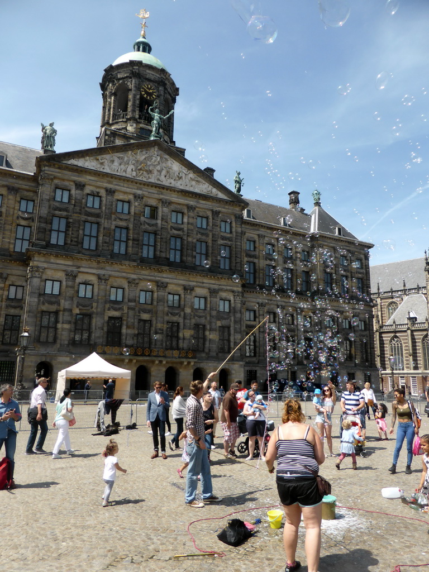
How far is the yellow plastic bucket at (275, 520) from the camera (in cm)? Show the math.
Edge pixels: (275, 509), (275, 528)
True size ~ 30.3 cm
Size in pixels = 528 - 509 = 19 px
Focal length ~ 410 px
Distance from the camera = focal length * true size / size in pixels = 410 * 30.3 / 19 = 653.8 cm
